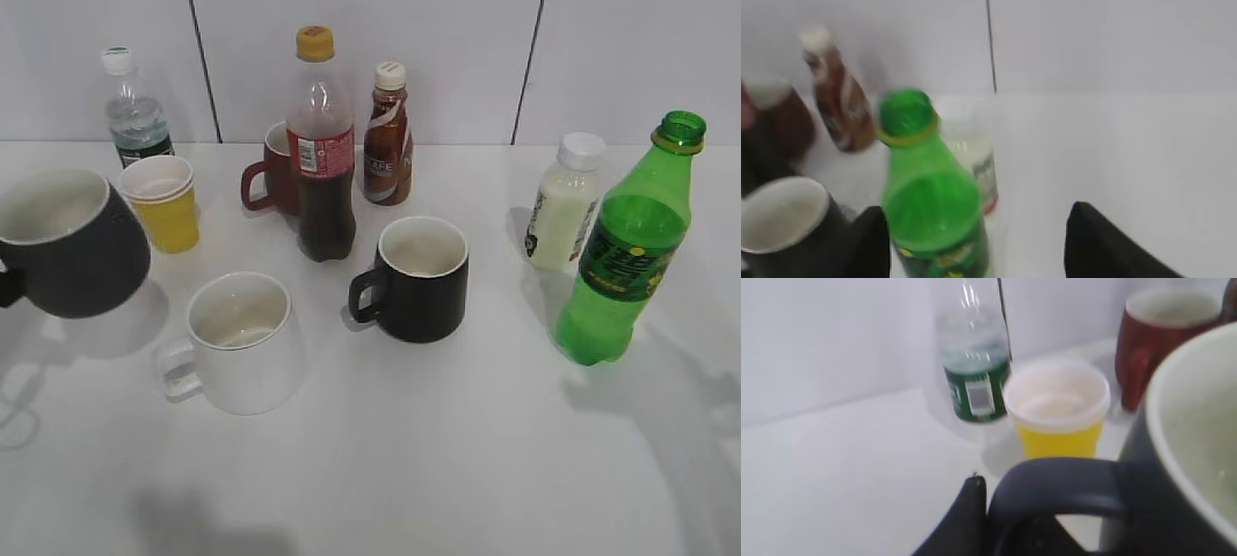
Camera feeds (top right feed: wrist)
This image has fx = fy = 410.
Is the separation between the sprite at 936,246 and the tool tip below 4 centimetres? No.
